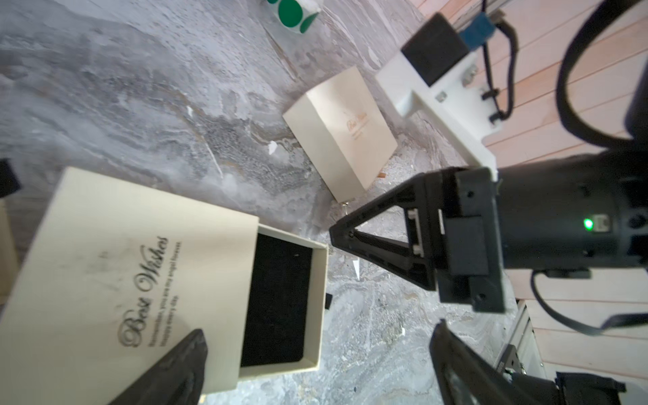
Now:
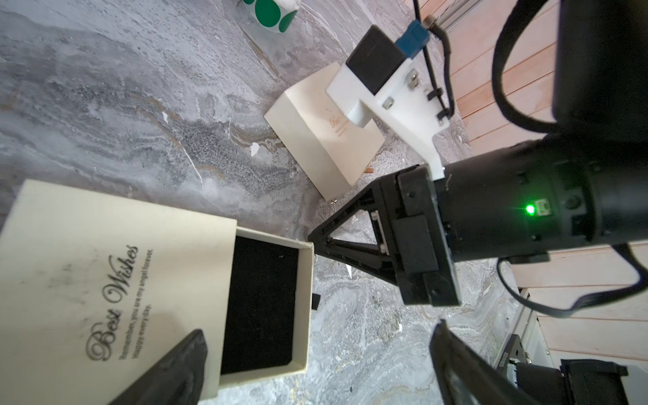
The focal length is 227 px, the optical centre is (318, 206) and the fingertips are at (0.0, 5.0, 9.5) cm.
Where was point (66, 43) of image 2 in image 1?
[100, 34]
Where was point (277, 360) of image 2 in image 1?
[290, 357]
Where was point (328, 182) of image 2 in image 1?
[342, 184]
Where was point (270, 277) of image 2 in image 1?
[285, 275]
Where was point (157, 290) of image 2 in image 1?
[184, 281]
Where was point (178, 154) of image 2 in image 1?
[201, 149]
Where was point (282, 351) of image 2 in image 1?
[294, 348]
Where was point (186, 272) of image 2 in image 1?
[211, 265]
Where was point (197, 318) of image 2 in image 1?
[220, 311]
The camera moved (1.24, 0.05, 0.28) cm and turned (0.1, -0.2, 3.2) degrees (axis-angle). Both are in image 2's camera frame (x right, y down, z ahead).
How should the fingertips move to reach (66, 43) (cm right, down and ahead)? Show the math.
Same point in image 1: (100, 34)
Lens distortion: small
Corrected for the turn = (100, 34) rotated by (-0.1, 0.2, -3.2) degrees = (93, 48)
Parallax in x = 93 - 66 = 27 px
Pixels from centre = 93 - 318 = -225 px
Depth = (focal length * move right - pixels from centre * move ahead) / parallax = (227 * 1.24 - (-225) * 0.28) / 27 = (281.48 - (-63)) / 27 = 344.48 / 27 = 12.8 cm
Right of the camera ~ -14.2 cm
Down from the camera ~ -8.7 cm
Offset = (right, down, depth) - fingertips = (-14.2, -8.7, 12.8) - (0.0, 5.0, 9.5) = (-14.2, -13.7, 3.3) cm
Between the fingers? no
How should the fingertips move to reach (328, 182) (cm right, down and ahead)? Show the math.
Same point in image 1: (342, 184)
Lens distortion: small
Corrected for the turn = (342, 184) rotated by (-0.1, 0.2, -3.2) degrees = (342, 183)
Parallax in x = 342 - 328 = 14 px
Pixels from centre = 342 - 318 = 24 px
Depth = (focal length * move right - pixels from centre * move ahead) / parallax = (227 * 1.24 - 24 * 0.28) / 14 = (281.48 - 6.72) / 14 = 274.76 / 14 = 19.6 cm
Right of the camera = (x - centre x) * depth / focal length = (328 - 318) * 19.6 / 227 = 0.9 cm
Down from the camera = (y - centre y) * depth / focal length = (182 - 206) * 19.6 / 227 = -2.1 cm
Offset = (right, down, depth) - fingertips = (0.9, -2.1, 19.6) - (0.0, 5.0, 9.5) = (0.9, -7.1, 10.1) cm
Between the fingers? no
